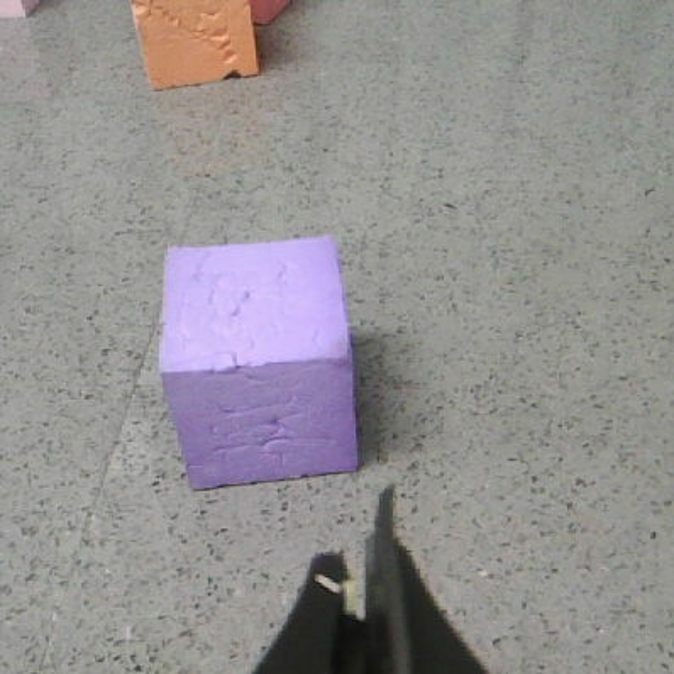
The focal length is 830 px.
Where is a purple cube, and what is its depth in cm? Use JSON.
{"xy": [256, 348], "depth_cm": 25.4}
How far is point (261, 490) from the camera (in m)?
0.289
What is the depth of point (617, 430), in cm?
30.1
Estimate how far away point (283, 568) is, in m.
0.269
